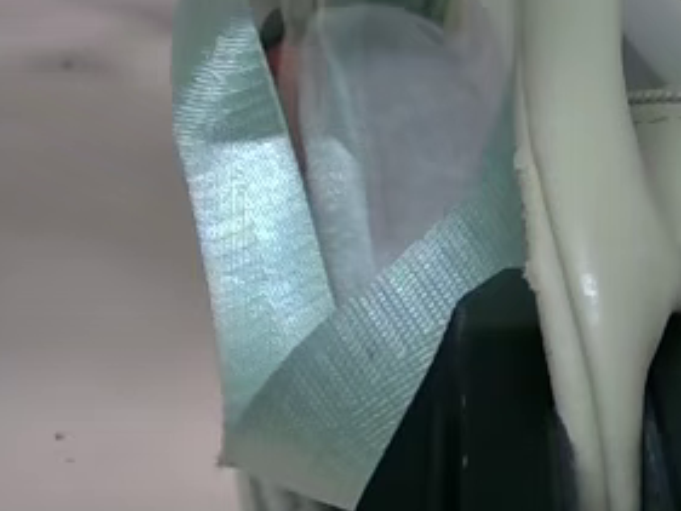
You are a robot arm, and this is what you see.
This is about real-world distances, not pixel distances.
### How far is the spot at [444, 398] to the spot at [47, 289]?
8.4 inches

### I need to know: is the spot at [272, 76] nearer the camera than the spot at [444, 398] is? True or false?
false

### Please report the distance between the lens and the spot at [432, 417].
2.7 inches

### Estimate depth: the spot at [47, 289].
10.4 inches

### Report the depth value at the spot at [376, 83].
7.4 inches

